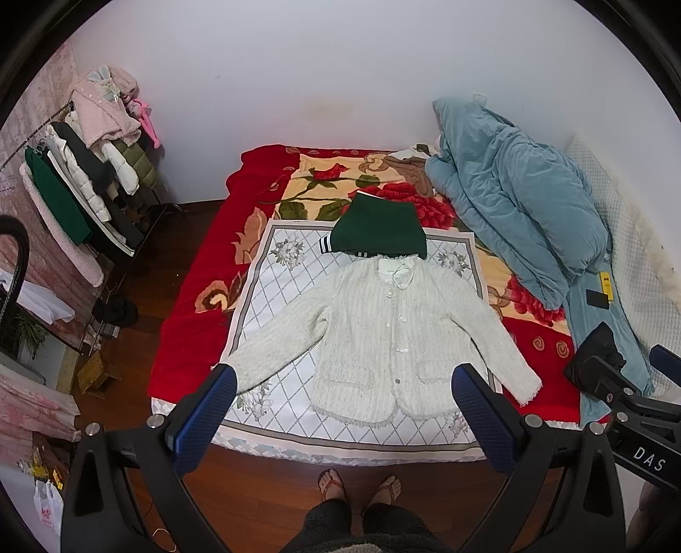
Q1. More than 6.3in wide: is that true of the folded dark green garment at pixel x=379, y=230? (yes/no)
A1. yes

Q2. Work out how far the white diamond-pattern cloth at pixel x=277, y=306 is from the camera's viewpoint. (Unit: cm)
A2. About 73.5cm.

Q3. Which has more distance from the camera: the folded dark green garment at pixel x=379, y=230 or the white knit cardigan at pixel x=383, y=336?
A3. My answer is the folded dark green garment.

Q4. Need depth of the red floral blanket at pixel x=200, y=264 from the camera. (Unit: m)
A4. 0.839m, roughly.

